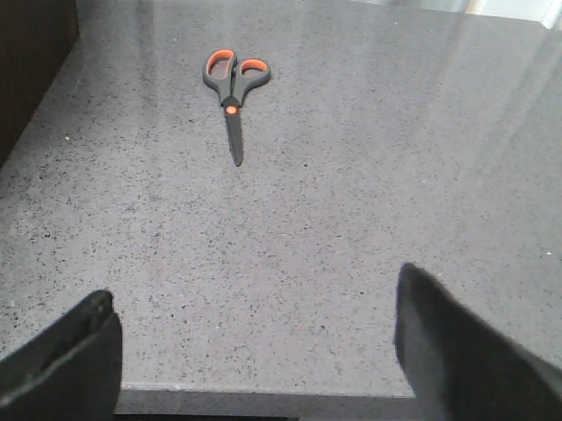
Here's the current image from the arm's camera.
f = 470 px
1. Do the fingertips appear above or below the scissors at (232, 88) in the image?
Below
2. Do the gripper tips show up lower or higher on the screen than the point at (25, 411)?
Higher
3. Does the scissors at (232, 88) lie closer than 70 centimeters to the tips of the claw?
Yes
